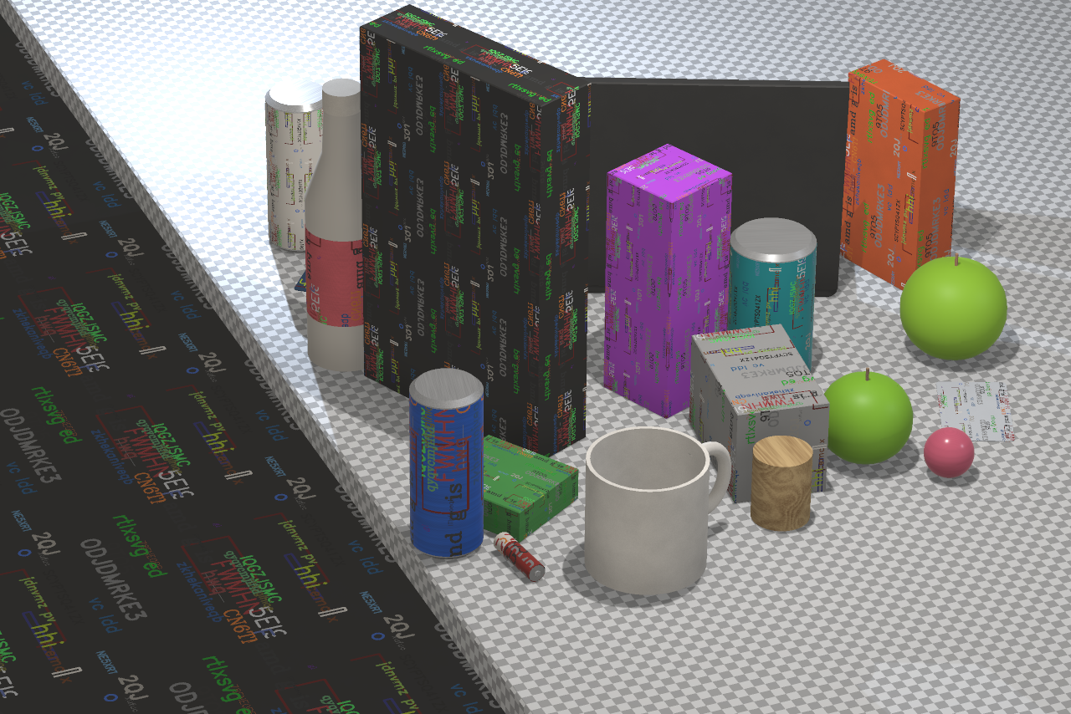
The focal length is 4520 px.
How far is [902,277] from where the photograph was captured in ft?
11.792

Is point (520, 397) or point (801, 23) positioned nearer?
point (520, 397)

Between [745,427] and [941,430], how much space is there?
157 mm

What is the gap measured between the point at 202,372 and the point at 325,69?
1.030 metres

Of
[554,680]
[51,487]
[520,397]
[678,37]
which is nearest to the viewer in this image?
[554,680]

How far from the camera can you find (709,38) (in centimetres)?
398.5

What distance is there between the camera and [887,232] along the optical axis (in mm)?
3591

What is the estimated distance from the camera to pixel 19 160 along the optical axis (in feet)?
17.460

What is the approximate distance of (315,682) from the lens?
14.437 ft

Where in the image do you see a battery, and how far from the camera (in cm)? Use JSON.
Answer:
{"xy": [519, 557], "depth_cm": 324.0}

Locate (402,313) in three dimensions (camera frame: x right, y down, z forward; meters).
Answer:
(-0.101, -0.033, 3.418)

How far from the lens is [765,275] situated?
3406 millimetres

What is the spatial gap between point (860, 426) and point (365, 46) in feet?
1.512

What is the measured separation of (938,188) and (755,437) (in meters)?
0.354

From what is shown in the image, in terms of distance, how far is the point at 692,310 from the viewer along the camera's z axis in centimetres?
340.1

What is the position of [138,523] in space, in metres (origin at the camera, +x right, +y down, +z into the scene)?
(-0.408, 0.172, 4.644)

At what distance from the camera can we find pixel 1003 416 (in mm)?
3434

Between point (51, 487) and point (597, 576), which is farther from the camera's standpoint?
point (51, 487)
